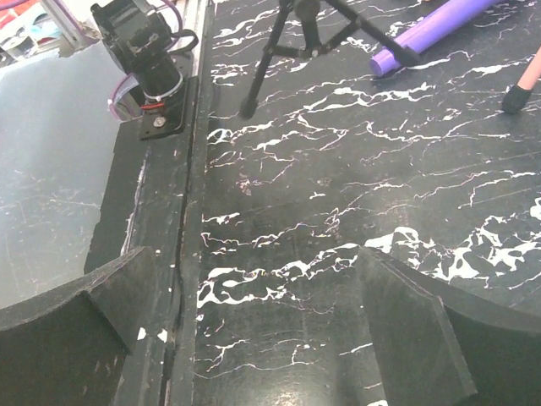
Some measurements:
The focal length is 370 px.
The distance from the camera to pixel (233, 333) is 32.9 centimeters.
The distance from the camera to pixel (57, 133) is 61.0 centimeters.
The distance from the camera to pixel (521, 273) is 29.2 centimeters.
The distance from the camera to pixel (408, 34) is 44.6 centimeters.
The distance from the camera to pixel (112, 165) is 51.7 centimeters.
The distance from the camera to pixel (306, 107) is 46.9 centimeters.
